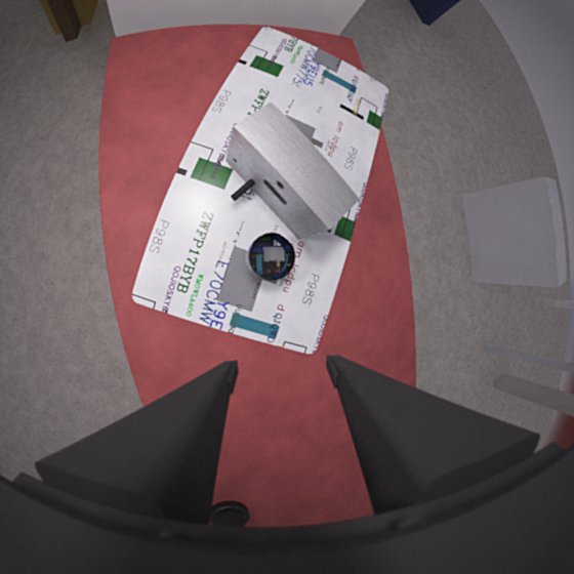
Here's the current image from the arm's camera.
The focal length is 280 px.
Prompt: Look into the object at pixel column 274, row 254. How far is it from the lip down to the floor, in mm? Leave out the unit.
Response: 43

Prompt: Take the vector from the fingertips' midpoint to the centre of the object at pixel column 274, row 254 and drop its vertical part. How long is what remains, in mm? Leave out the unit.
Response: 95

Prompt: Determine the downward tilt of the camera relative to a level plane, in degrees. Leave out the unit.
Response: 72

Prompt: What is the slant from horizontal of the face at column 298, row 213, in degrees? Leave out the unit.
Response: 90

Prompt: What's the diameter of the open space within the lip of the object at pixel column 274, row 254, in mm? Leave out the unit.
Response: 71

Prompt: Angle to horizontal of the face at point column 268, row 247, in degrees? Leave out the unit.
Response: 0

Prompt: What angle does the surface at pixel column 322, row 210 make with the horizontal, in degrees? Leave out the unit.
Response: 1

